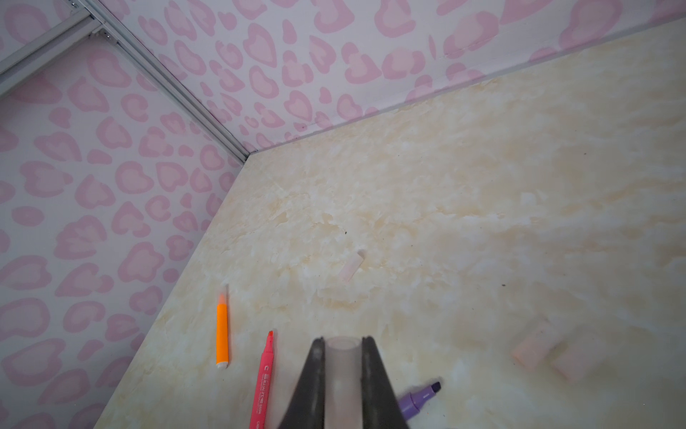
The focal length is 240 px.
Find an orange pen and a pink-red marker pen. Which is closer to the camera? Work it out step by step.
Orange pen: at (222, 310), depth ≈ 39.5 cm
Pink-red marker pen: at (261, 395), depth ≈ 27.9 cm
Depths: 27.9 < 39.5
Closer to the camera: pink-red marker pen
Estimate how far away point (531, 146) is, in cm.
28.0
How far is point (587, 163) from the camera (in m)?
0.241
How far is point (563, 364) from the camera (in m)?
0.178
